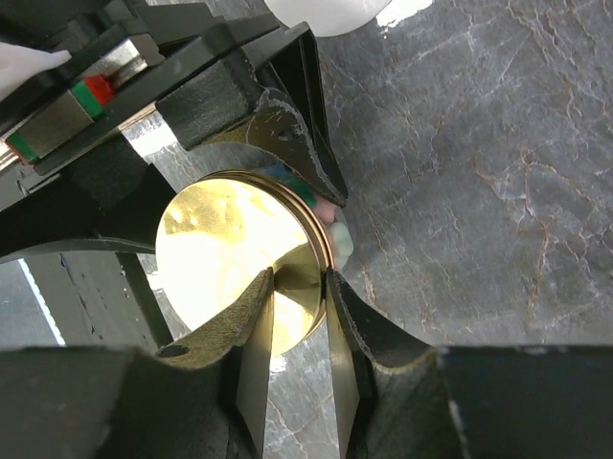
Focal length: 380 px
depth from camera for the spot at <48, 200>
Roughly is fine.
14 centimeters

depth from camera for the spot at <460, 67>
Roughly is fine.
16 centimeters

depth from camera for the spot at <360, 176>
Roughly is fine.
19 centimeters

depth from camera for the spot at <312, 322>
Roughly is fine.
15 centimeters

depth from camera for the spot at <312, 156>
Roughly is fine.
14 centimeters

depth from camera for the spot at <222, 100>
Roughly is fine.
7 centimeters

